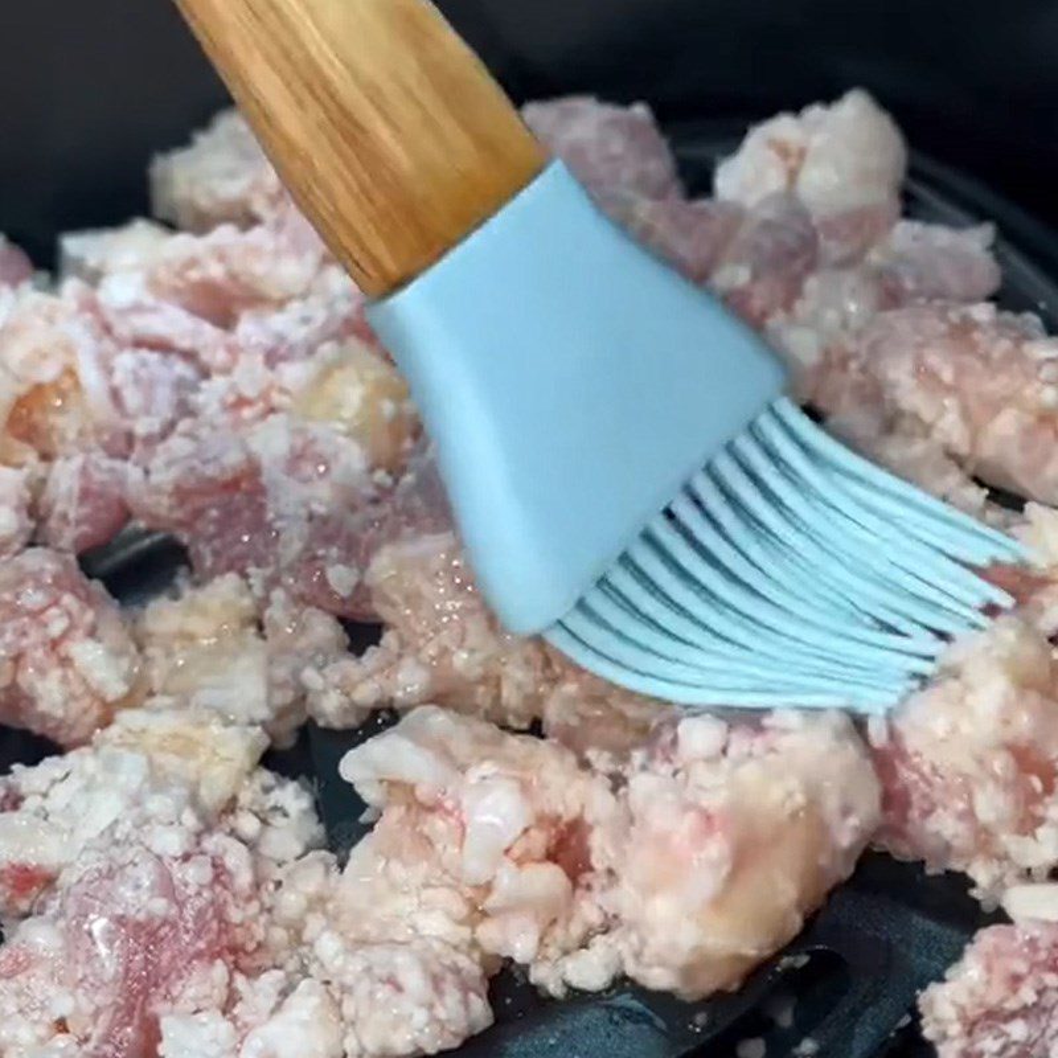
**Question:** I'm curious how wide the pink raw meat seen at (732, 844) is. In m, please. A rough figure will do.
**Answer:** About 0.03 m

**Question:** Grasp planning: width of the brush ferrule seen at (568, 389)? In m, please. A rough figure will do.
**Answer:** About 0.04 m

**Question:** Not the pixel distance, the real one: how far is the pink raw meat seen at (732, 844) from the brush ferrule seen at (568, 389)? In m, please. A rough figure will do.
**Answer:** About 0.05 m

